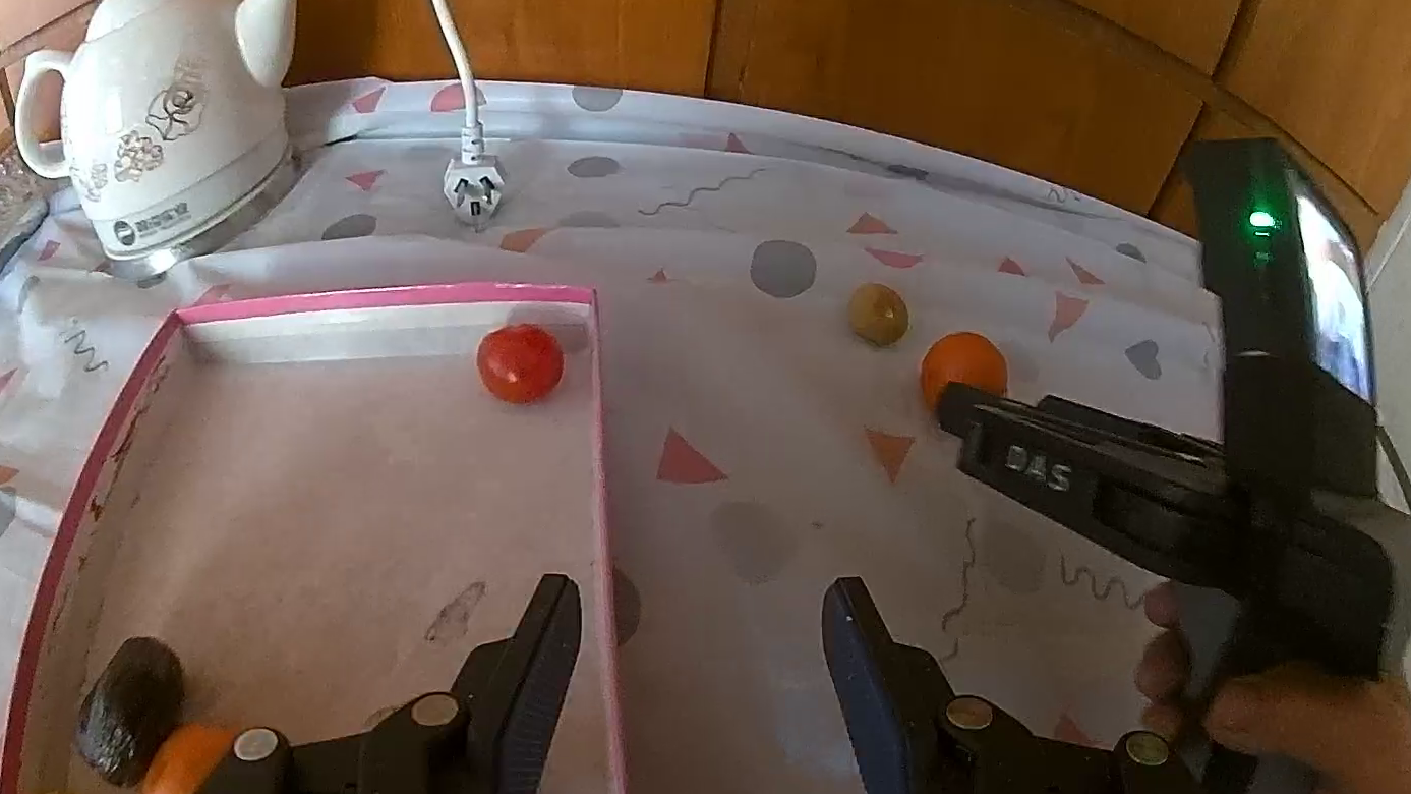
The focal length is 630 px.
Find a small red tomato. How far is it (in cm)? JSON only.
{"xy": [520, 360], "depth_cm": 20.0}
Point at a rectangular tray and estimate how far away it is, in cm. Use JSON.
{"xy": [305, 494], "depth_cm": 17.8}
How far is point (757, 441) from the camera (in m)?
0.23
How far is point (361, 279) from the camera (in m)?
0.24
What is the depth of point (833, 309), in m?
0.28
